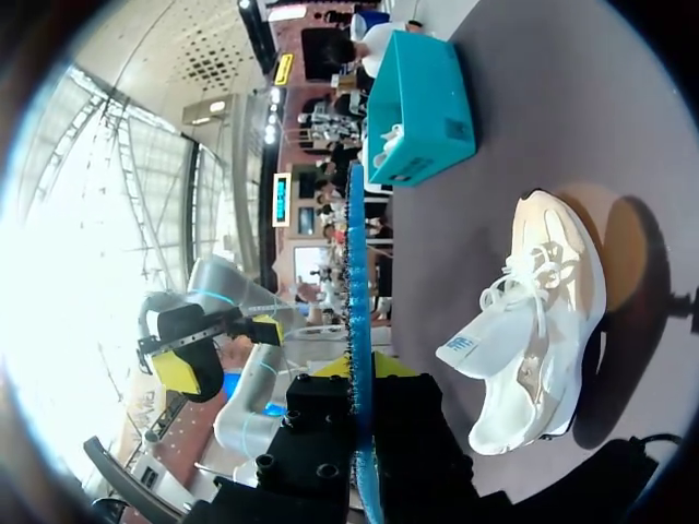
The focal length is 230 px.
Input: Point (179,193) and point (451,206): which is further from the camera?
Output: point (179,193)
Input: Please verify whether the lens is less than 360 inches from point (315,250).
Output: Yes.
Input: Which is farther away in this picture, point (377,110) or point (516,182)?
Output: point (377,110)
Input: What's the length of the vector from point (377,110) to point (508,388)? I need it in inches. Round it. Leave out the unit.
Output: 32
Input: What distance separates point (508,388) from the camera? I need it in inches. Round it. Leave out the unit.
Output: 8
Input: Need depth of point (449,332) from the camera. I need it in inches. Round it. Leave out the unit.
Output: 19
